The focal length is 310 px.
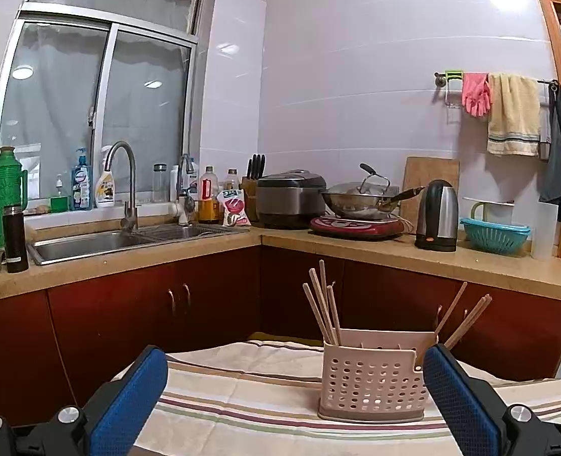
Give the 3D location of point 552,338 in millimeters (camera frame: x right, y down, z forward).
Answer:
(725, 272, 553)

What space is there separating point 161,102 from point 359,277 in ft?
4.671

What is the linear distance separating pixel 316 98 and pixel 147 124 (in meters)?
0.935

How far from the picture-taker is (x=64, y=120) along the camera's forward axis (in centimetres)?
115.5

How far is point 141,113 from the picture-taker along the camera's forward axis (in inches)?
58.79

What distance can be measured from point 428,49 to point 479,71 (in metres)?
0.274

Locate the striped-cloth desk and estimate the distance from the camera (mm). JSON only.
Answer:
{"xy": [246, 440], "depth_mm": 383}

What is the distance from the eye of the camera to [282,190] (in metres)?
1.266

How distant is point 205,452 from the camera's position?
0.353 m

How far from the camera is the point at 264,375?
572 millimetres

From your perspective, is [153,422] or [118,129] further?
[118,129]

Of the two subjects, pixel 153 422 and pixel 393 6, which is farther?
pixel 393 6

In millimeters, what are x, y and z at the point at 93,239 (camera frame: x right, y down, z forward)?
(-668, 24, 970)

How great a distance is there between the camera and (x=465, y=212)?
1.045 meters

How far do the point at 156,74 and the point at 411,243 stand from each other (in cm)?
158.6

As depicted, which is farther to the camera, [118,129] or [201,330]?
[118,129]

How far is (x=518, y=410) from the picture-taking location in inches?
2.21

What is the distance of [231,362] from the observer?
0.631 m
